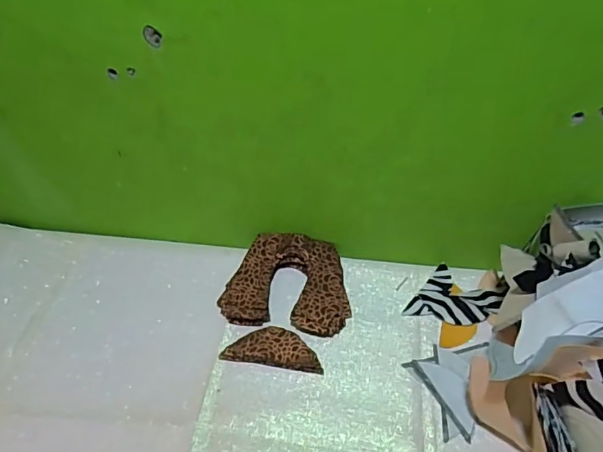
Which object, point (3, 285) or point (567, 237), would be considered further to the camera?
point (3, 285)

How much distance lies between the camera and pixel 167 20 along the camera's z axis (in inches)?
20.40

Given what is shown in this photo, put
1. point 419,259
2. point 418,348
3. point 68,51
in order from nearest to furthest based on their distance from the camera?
point 68,51, point 418,348, point 419,259

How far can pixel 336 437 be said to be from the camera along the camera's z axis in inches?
22.94

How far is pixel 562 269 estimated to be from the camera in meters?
0.498

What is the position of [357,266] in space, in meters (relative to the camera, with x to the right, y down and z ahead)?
(0.083, 0.059, 0.747)

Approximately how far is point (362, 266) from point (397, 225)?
0.310 ft

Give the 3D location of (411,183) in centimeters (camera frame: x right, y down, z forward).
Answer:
(13.8, -5.3, 63.5)

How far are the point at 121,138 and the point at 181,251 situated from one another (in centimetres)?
21.1

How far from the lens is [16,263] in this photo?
76.0 cm

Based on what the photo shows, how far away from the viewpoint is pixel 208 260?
0.770 meters

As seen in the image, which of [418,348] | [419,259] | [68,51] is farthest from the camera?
[419,259]

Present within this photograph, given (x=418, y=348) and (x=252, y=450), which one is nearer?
(x=252, y=450)

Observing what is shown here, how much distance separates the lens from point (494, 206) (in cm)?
64.7

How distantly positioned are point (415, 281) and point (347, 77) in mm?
315

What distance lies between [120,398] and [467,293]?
1.551 ft

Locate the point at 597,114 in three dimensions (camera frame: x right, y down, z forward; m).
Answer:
(0.305, -0.115, 0.521)

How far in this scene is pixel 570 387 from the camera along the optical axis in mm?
449

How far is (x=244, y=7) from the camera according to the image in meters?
0.504

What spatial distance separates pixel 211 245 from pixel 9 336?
29.9cm

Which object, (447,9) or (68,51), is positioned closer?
(447,9)

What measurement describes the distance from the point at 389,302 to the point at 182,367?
288 mm

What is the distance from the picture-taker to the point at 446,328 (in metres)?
0.663
